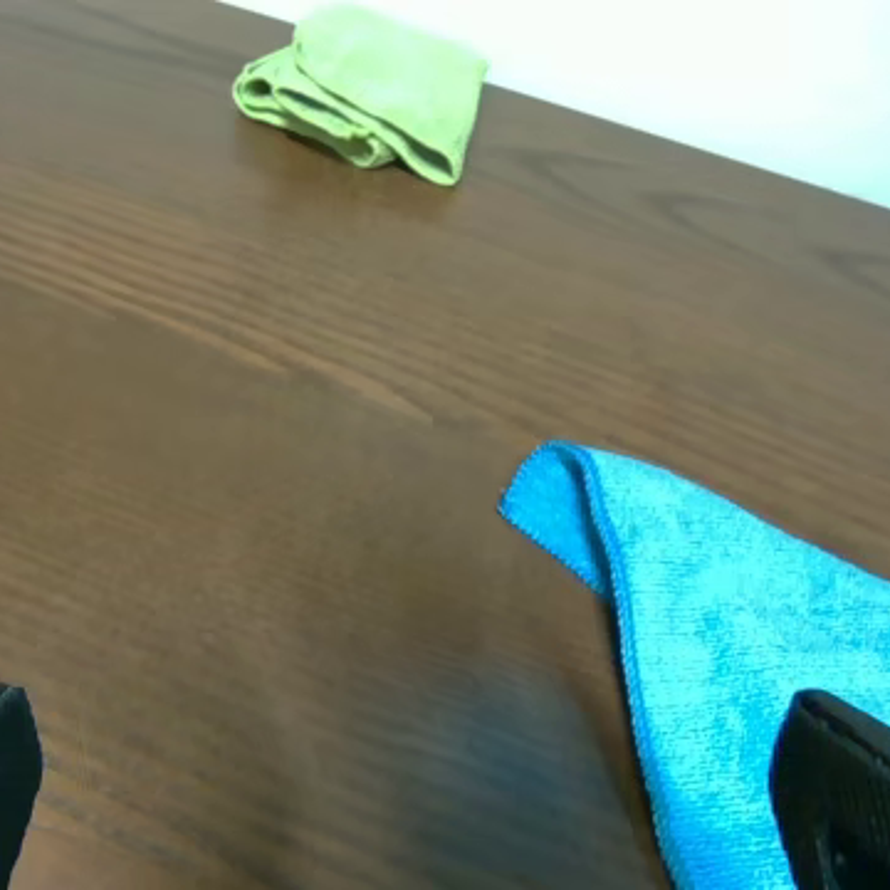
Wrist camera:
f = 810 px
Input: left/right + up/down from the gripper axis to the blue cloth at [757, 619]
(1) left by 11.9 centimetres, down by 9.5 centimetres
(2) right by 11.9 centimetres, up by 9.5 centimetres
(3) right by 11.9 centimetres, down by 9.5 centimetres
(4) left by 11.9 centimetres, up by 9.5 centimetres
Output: (3)
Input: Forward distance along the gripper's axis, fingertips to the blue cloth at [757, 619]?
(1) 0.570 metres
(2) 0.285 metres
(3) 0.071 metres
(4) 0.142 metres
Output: (4)
